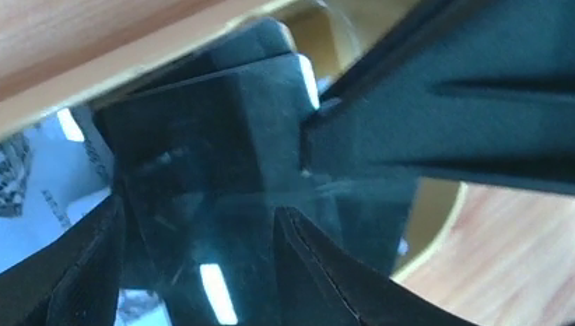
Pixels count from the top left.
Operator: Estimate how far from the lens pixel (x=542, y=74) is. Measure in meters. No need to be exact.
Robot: Looks like 0.15m.
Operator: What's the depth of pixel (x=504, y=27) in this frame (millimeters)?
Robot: It's about 147mm away.
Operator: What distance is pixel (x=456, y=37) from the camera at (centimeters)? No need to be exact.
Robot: About 15cm.
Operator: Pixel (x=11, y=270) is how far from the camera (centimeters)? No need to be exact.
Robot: I'd estimate 9cm.
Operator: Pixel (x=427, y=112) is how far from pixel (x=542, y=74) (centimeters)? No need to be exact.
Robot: Roughly 3cm in a straight line.
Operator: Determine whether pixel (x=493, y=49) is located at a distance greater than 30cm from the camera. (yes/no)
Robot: no
